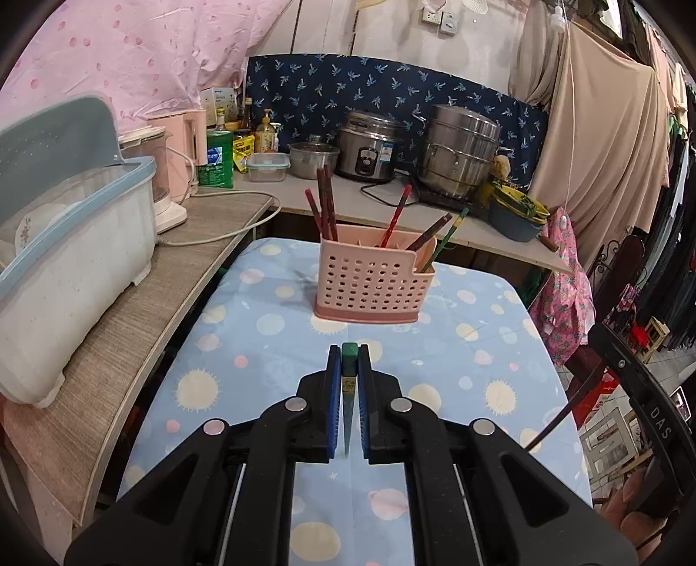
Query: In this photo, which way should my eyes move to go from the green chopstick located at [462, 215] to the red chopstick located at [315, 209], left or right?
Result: left
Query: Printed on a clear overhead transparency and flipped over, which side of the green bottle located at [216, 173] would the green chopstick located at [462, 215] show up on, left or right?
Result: left
